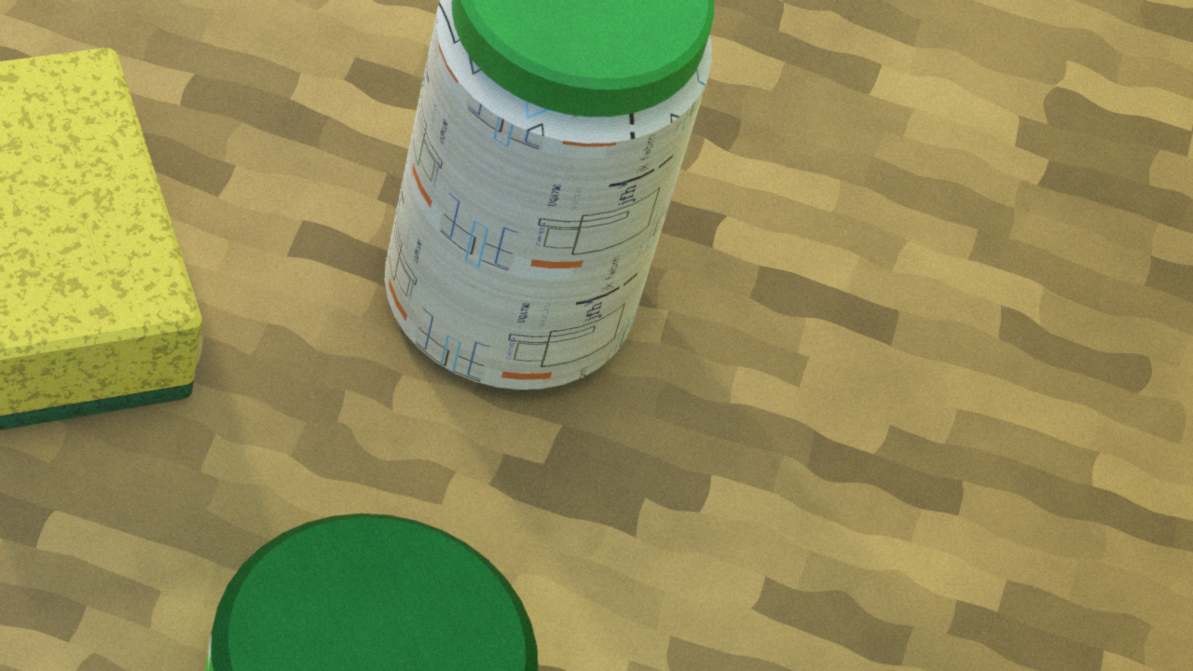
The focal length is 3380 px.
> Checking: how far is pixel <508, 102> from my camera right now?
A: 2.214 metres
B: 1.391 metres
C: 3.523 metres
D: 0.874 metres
D
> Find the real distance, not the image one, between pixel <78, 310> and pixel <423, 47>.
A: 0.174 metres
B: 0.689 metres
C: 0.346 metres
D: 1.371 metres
A
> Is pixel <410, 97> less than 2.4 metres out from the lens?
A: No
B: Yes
B
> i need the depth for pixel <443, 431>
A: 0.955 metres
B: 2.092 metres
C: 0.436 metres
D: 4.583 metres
A
